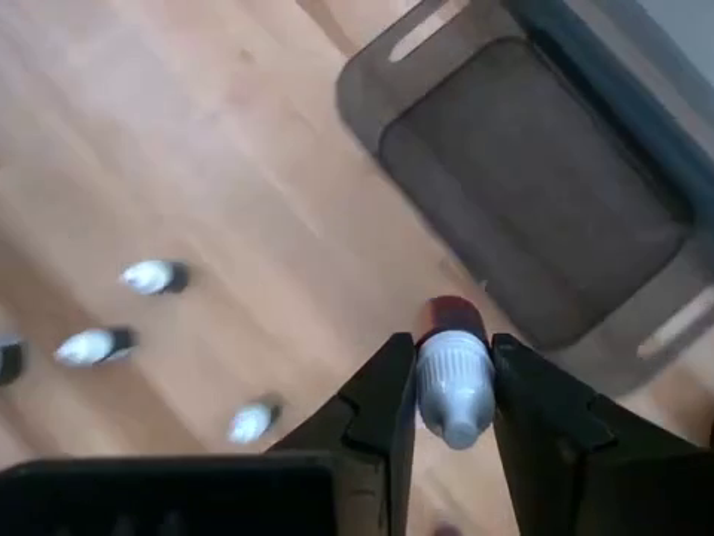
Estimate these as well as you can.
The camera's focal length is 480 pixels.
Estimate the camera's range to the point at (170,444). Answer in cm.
30.4

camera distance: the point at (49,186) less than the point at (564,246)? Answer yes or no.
No.

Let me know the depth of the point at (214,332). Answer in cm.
30.4

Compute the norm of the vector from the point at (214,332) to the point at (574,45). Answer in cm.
27.9

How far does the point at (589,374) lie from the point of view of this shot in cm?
27.3

